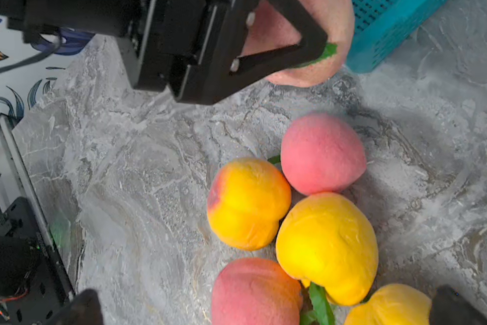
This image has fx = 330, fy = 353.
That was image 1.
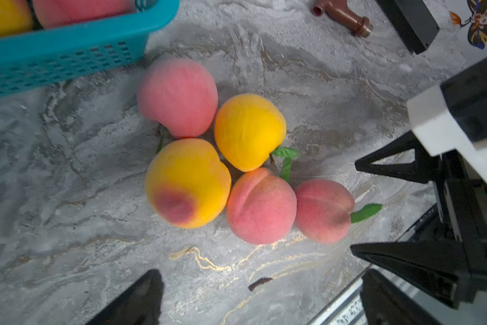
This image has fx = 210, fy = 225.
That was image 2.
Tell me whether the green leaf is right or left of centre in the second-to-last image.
right

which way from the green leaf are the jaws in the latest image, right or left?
left

